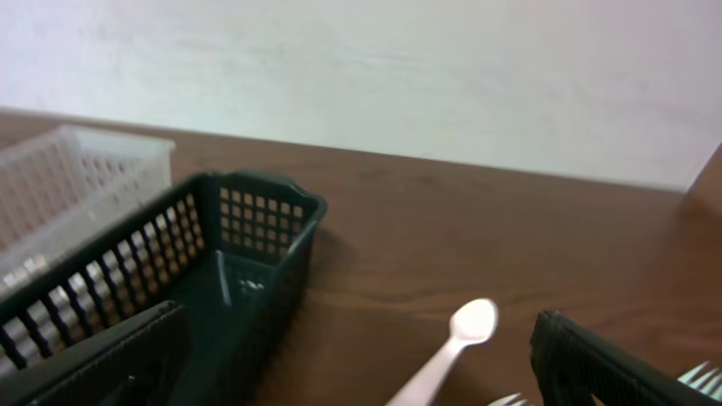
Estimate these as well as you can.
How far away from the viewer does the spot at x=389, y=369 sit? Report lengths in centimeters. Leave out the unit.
27.6
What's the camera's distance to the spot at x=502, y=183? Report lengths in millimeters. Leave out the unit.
572
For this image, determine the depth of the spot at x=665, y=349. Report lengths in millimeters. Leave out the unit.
320
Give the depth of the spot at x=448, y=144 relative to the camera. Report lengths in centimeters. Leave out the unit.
59.9
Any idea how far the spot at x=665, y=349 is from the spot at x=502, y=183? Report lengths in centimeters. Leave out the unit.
30.1
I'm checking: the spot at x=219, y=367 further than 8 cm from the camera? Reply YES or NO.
YES
